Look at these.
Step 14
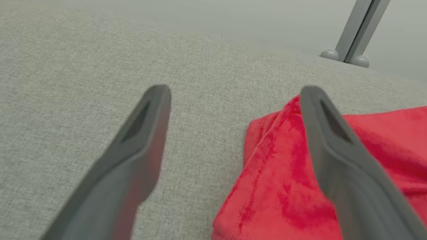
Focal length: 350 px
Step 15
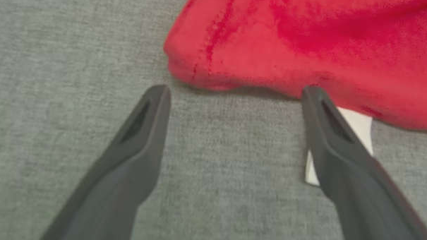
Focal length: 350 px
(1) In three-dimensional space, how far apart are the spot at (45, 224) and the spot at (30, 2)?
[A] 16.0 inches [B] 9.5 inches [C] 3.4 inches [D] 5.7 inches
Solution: [C]
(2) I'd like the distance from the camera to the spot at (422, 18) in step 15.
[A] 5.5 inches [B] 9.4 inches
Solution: [A]
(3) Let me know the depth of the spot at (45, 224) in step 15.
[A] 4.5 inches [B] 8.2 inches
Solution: [A]
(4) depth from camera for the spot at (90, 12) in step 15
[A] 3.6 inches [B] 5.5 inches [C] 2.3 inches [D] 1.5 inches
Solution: [B]
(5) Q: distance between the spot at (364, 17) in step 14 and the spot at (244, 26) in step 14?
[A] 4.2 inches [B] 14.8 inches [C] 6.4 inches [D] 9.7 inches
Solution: [D]
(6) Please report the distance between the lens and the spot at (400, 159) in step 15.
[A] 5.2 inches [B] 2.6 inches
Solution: [A]
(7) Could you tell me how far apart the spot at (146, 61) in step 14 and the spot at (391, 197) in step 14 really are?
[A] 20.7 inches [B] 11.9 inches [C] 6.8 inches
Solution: [B]
